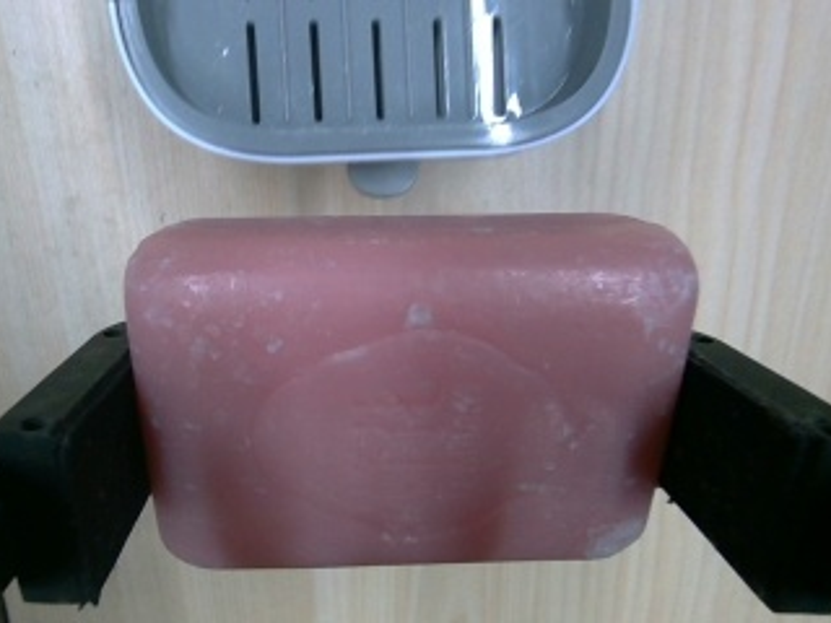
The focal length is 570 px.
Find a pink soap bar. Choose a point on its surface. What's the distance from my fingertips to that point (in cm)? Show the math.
Where the fingertips would meet: at (391, 344), depth ≈ 11.2 cm
Pink soap bar: at (406, 369), depth ≈ 7.4 cm
Forward = object depth - fingertip depth = 7.4 - 11.2 = -3.8 cm
Right of the fingertips ≈ -0.1 cm
Down from the fingertips ≈ 0.1 cm
Straight-line distance = √(forward² + right² + down²) = √((-3.8)² + (-0.1)² + 0.1²) = 3.8 cm
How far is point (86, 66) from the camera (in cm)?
17.6
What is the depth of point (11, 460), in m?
0.063
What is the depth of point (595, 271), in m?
0.071
